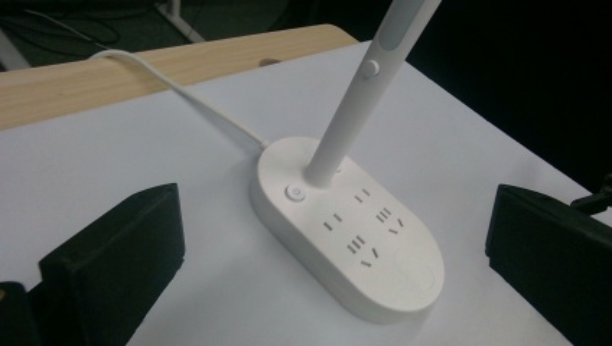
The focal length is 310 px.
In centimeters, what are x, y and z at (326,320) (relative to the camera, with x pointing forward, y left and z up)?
(22.1, -1.5, -10.5)

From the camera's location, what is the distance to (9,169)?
21.4 cm

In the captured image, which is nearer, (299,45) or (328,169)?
(328,169)

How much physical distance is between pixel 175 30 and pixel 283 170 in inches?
65.81

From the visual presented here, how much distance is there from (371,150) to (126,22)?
1655 mm

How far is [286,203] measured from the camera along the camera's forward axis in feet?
0.778

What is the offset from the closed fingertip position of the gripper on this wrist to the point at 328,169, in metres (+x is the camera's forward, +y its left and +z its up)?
(0.128, -0.007, 0.011)

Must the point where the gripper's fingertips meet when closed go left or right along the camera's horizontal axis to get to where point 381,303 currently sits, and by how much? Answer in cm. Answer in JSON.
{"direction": "right", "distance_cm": 4.1}

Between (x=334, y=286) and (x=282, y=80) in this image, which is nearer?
(x=334, y=286)

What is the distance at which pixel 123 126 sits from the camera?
0.882 ft

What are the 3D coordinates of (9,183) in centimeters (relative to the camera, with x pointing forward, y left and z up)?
(20.8, 19.9, -0.7)

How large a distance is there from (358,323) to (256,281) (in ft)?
0.265

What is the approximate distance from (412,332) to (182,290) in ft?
0.560

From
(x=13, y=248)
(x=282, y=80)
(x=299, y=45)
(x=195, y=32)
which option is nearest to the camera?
(x=13, y=248)

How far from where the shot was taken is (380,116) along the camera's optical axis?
41.9 centimetres

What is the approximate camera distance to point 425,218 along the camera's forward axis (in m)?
0.322

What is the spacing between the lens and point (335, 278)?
0.728ft

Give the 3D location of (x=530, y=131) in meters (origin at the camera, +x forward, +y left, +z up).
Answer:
(0.740, -0.534, 0.099)

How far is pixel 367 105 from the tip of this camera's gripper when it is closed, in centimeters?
10.1

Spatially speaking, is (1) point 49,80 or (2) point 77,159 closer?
(2) point 77,159

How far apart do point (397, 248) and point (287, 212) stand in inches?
3.58

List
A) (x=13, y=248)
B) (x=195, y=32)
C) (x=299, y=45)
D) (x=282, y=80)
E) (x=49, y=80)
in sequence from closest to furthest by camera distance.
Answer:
(x=13, y=248) < (x=49, y=80) < (x=282, y=80) < (x=299, y=45) < (x=195, y=32)

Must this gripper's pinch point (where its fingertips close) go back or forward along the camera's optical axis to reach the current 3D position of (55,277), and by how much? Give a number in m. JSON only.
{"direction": "back", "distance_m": 0.062}

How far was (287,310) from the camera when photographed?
217 mm

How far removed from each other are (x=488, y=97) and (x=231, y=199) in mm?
750

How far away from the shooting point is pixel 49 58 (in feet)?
4.011

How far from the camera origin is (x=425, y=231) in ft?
0.873
